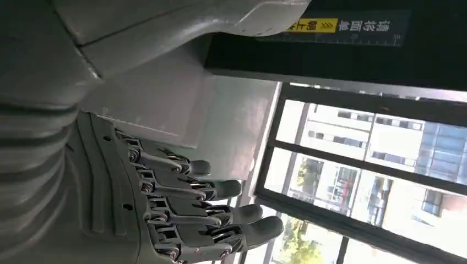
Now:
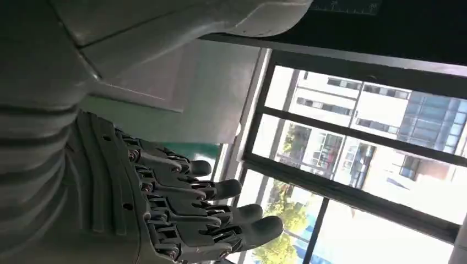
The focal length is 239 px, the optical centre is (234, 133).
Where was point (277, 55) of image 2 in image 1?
[288, 90]
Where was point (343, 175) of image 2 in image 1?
[361, 211]
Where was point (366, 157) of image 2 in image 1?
[383, 191]
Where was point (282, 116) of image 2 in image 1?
[294, 149]
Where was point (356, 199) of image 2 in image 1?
[376, 238]
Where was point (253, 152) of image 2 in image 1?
[265, 186]
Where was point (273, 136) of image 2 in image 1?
[285, 170]
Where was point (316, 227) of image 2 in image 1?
out of view
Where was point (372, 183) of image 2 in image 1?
[391, 220]
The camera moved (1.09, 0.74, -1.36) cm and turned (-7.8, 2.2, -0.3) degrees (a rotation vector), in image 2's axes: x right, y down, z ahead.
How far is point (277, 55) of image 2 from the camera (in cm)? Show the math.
In image 1: (288, 90)
Lens distortion: small
Without the rotation = (288, 90) rotated by (7.8, -2.2, 0.3) degrees = (280, 56)
Shift in x = 280 - 277 = 3 px, too small to triangulate
Estimated depth ≈ 258.9 cm
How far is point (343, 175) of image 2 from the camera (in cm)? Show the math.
In image 1: (361, 211)
Lens distortion: small
Without the rotation = (361, 211) rotated by (7.8, -2.2, 0.3) degrees = (345, 176)
Shift in x = 345 - 343 = 2 px, too small to triangulate
Estimated depth ≈ 228.8 cm
